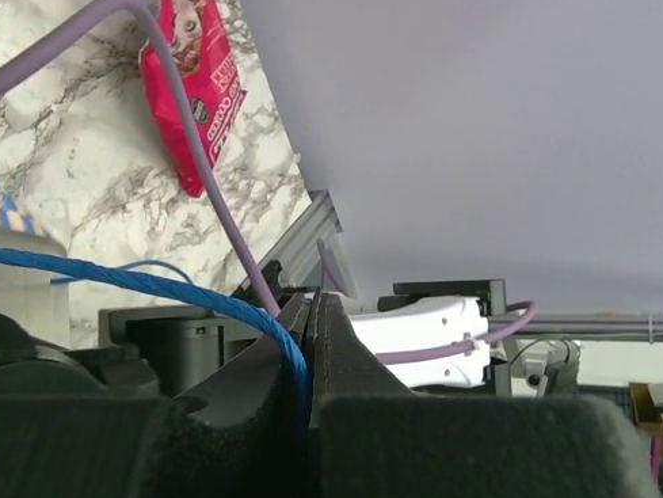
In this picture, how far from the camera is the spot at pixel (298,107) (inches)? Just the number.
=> 35.3
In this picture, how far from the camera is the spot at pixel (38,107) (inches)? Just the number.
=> 19.9
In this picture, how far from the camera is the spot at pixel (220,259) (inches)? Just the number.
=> 28.5
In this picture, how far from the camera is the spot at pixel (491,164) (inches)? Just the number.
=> 32.3
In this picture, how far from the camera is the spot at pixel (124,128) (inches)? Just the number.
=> 23.3
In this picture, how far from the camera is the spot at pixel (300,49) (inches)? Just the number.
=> 33.0
